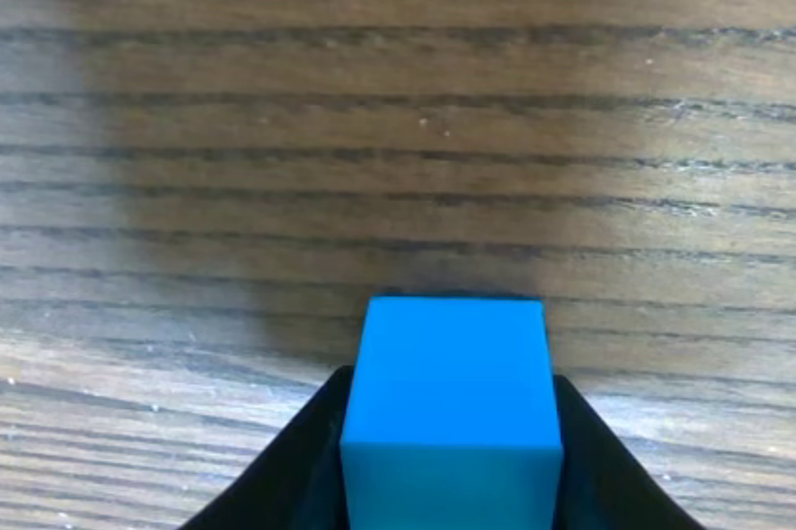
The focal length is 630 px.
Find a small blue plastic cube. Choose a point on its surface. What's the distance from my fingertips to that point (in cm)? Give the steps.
Where the fingertips would meet: pixel (448, 404), depth ~ 9.9 cm
Small blue plastic cube: pixel (452, 454), depth ~ 7.1 cm
Ahead = object depth - fingertip depth = 7.1 - 9.9 = -2.8 cm
Right of the fingertips ~ 0.0 cm
Down from the fingertips ~ -0.3 cm
Distance = sqrt(ahead**2 + right**2 + down**2) = sqrt((-2.8)**2 + 0.0**2 + (-0.3)**2) = 2.8 cm
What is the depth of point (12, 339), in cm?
10.3
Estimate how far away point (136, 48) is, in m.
0.078
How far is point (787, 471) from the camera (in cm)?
11.2
